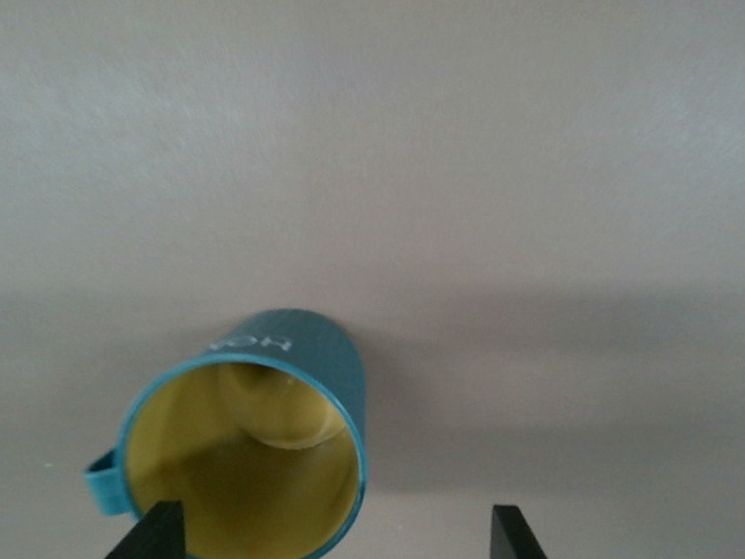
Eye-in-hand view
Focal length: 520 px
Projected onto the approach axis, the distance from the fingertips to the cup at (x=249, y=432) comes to 103 millimeters.
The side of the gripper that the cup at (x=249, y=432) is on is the left.
